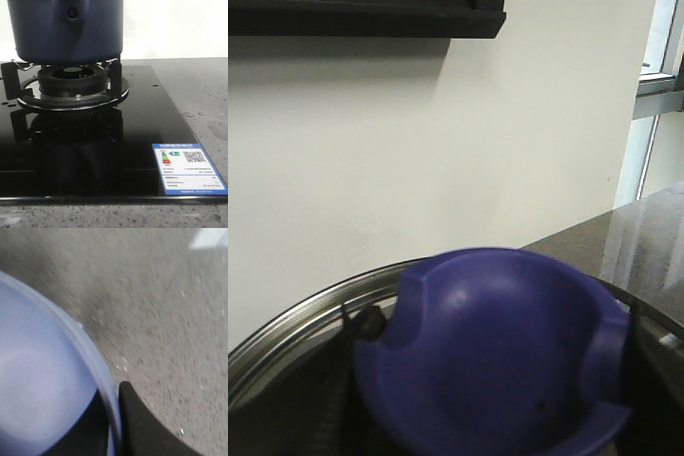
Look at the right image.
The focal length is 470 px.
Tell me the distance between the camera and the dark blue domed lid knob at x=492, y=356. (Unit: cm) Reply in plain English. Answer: Close to 10.5 centimetres.
